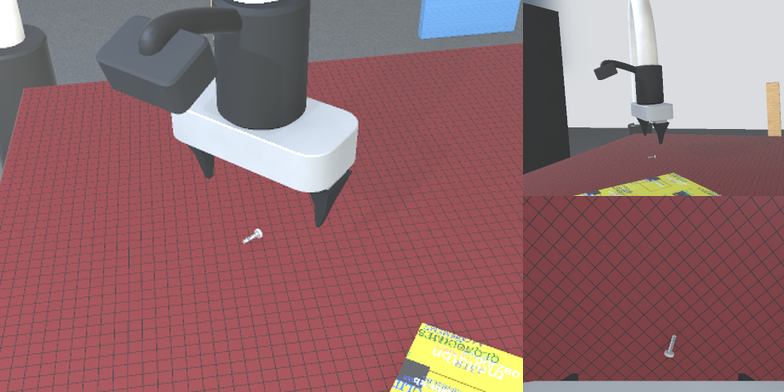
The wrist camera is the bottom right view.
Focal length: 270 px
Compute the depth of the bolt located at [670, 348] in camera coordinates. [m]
Depth: 0.191 metres.
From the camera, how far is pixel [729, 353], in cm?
The camera is 19.8 centimetres from pixel [729, 353].
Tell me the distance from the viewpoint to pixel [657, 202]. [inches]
6.7 inches.
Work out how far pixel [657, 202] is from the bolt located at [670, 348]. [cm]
Just about 9.8 centimetres.
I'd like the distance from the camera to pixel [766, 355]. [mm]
It's about 199 millimetres away.
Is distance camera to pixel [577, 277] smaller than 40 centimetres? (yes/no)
Yes
